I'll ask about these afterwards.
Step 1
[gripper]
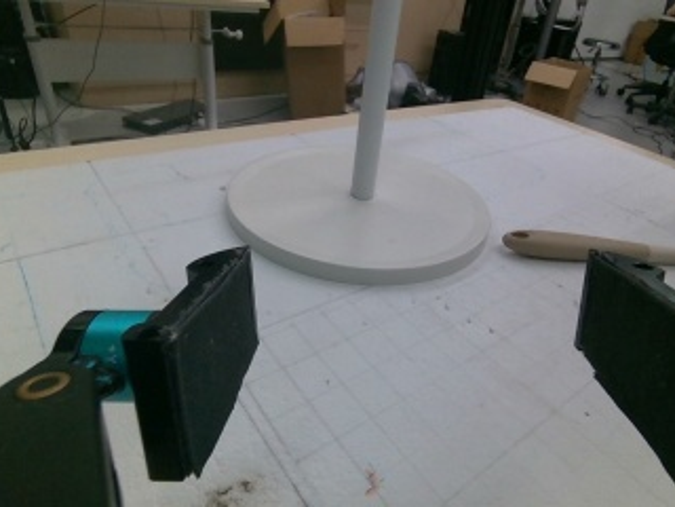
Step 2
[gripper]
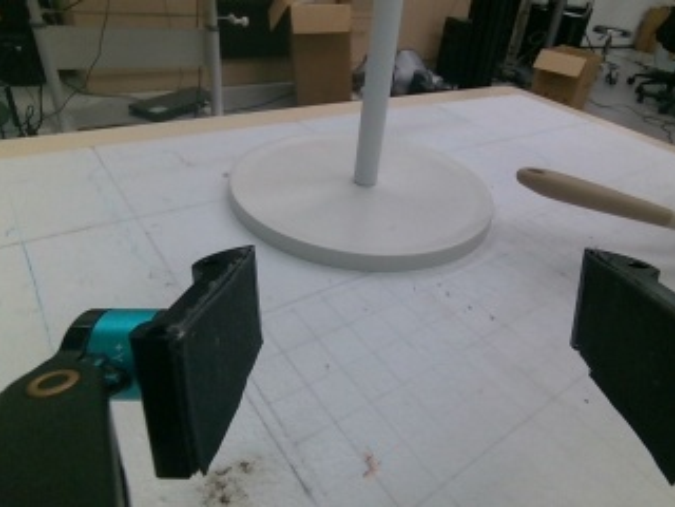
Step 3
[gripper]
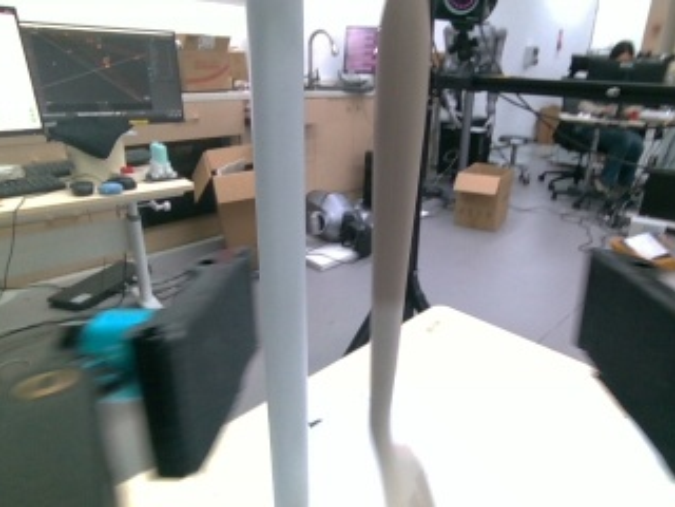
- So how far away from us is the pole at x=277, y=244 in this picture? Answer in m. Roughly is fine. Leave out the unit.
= 0.2
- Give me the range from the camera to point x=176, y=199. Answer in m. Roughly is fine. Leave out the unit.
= 2.6
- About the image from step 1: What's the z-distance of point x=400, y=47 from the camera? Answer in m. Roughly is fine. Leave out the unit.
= 3.1
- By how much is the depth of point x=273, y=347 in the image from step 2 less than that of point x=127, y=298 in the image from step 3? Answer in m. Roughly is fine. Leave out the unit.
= 1.9
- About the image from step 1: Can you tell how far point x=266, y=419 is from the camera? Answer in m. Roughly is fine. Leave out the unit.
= 0.2
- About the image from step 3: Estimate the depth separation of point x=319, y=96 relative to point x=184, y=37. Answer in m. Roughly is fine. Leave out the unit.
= 0.5
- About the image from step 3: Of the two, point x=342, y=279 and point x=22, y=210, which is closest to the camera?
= point x=22, y=210
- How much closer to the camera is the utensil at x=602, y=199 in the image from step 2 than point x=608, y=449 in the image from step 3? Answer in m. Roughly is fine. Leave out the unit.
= 0.2
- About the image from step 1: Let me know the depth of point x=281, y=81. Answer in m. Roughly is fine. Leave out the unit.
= 2.8
